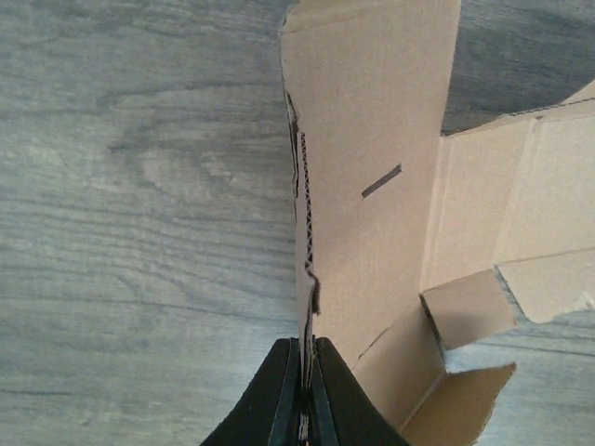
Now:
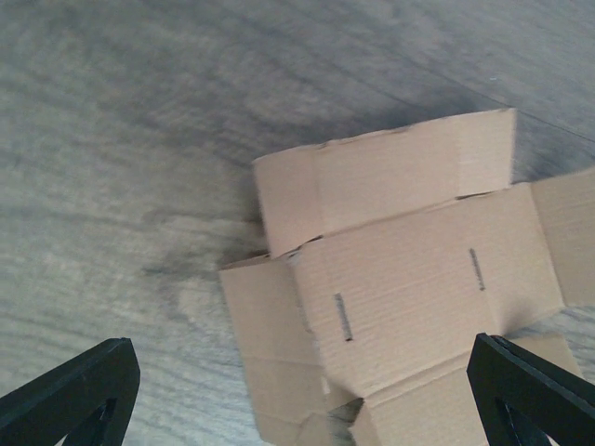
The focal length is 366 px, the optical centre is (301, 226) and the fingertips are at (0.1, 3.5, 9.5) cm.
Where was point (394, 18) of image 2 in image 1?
out of view
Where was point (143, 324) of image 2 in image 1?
[119, 194]
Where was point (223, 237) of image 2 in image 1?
[170, 108]
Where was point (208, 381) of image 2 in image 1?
[183, 234]
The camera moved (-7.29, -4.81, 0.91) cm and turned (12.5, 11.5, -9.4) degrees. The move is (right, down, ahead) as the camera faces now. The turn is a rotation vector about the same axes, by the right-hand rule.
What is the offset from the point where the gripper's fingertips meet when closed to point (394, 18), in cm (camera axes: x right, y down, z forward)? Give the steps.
Same point in image 1: out of view, so can't triangulate
Depth ≈ 26.2 cm
Right of the camera ≈ 6.8 cm
Down from the camera ≈ -15.1 cm
Offset = (right, down, depth) − fingertips = (6.8, -15.1, 26.2) − (0.1, 3.5, 9.5) = (6.7, -18.6, 16.7) cm
Would closing now pinch that exact spot? no
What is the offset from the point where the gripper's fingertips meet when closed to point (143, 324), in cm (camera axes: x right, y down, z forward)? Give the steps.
Same point in image 1: (119, 194)
Lens distortion: small
With the camera's turn undone = (119, 194) rotated by (-12.5, -11.5, 9.4) degrees = (19, 235)
Parallax in x = 19 − 143 = -124 px
Pixels from centre = 19 − 301 = -282 px
Depth = (focal length × move right − pixels from centre × move ahead) / parallax = (366 × (-7.29) − (-282) × 0.91) / (-124) = (-2668.14 − (-256.62)) / (-124) = -2411.52 / (-124) = 19.4 cm
Right of the camera = (x − centre x) × depth / focal length = (143 − 301) × 19.4 / 366 = -8.4 cm
Down from the camera = (y − centre y) × depth / focal length = (324 − 226) × 19.4 / 366 = 5.2 cm
Offset = (right, down, depth) − fingertips = (-8.4, 5.2, 19.4) − (0.1, 3.5, 9.5) = (-8.5, 1.7, 9.9) cm
Would closing now pinch that exact spot? no
